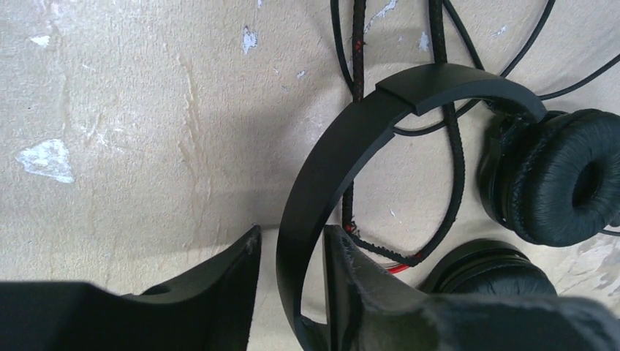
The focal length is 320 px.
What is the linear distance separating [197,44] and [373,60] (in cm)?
6.7

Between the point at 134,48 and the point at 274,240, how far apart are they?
0.099m

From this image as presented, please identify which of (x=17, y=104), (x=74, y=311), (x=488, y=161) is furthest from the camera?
(x=488, y=161)

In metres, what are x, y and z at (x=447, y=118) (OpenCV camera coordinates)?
(0.063, -0.028, 0.147)

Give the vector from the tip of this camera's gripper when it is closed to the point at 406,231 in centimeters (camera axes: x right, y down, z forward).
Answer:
(5.9, 0.5, 2.9)

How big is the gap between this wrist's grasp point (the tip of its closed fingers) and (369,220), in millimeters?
41

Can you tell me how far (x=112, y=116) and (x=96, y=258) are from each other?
0.066 m

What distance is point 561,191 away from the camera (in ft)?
0.464

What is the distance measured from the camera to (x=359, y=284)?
8.2 centimetres

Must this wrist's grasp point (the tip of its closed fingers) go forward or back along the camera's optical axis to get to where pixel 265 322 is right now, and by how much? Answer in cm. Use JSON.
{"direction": "forward", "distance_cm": 3.4}

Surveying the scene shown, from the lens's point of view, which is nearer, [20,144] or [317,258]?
[20,144]

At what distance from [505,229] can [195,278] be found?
0.193 meters

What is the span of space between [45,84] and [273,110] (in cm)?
7.7

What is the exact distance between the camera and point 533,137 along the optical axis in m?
0.142

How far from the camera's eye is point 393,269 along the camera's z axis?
18.7 centimetres

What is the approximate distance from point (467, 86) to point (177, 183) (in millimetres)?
117

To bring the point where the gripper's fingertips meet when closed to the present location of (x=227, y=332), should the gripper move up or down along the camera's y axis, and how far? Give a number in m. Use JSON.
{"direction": "down", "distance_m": 0.021}

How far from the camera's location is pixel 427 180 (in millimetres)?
164

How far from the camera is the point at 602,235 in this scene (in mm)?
233

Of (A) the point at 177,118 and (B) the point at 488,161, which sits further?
(B) the point at 488,161

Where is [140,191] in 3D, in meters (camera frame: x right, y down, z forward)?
(-0.072, 0.005, 0.128)

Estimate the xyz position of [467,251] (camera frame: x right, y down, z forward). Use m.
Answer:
(0.094, 0.045, 0.192)

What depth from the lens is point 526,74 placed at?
0.150 m

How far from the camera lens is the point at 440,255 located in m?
0.195

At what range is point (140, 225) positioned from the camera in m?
0.134

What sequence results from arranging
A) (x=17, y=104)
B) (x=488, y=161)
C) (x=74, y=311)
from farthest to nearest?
(x=488, y=161) → (x=17, y=104) → (x=74, y=311)
